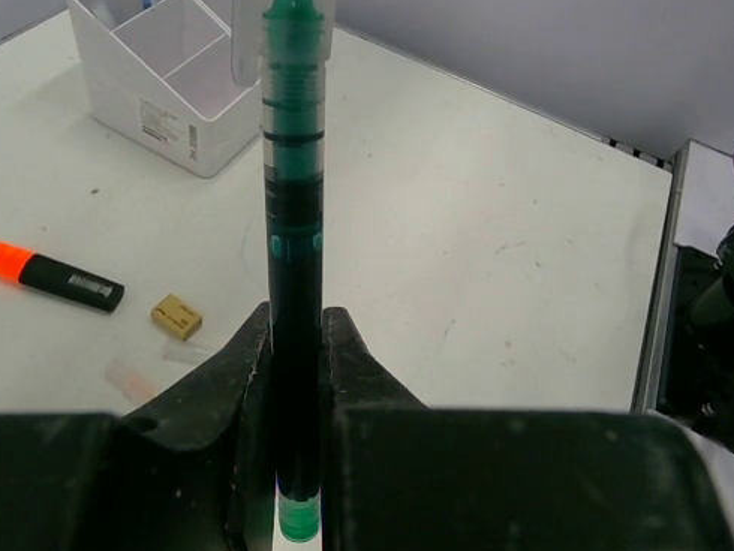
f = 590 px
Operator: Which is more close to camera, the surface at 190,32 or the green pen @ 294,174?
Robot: The green pen @ 294,174, by the look of it.
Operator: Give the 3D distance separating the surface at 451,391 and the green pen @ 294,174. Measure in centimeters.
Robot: Around 39.0 cm.
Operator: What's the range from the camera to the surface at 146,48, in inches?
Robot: Roughly 19.7 in from the viewpoint.
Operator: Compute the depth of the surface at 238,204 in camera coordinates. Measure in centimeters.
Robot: Its depth is about 52.6 cm.
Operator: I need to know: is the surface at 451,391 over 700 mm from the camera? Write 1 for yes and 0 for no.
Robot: 0
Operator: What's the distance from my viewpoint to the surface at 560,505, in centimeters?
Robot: It's roughly 3.3 cm from the lens.
